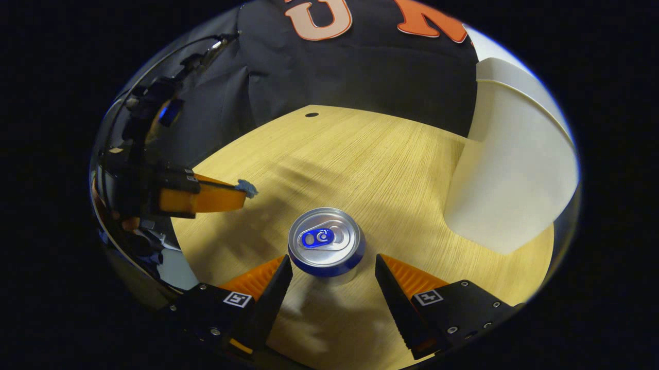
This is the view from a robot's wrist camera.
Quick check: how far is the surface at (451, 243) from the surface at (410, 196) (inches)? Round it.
About 4 inches.
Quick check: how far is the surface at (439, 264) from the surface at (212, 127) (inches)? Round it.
About 34 inches.
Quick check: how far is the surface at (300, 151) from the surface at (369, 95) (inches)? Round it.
About 14 inches.
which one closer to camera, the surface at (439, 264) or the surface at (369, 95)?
The surface at (439, 264) is nearer the lens.
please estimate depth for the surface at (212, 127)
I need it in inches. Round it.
It's roughly 21 inches from the lens.
